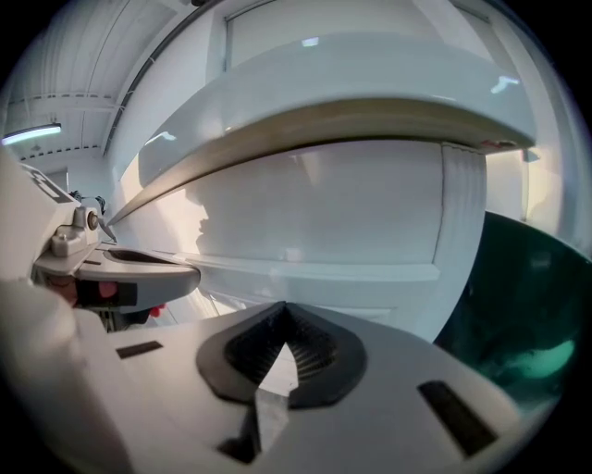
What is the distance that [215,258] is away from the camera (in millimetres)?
131

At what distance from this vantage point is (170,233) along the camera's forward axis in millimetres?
153

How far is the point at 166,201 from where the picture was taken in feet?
0.454

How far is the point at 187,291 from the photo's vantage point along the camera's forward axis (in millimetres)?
112

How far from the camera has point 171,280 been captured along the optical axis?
3.75 inches
